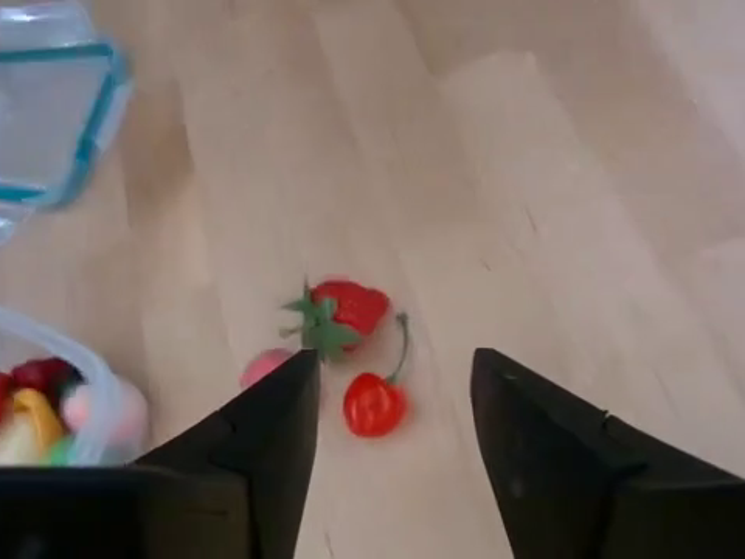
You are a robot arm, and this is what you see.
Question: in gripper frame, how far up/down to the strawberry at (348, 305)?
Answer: Go 0.9in down.

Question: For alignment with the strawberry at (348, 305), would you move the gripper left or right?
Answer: Left!

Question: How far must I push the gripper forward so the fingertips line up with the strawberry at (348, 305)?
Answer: 3.7in more.

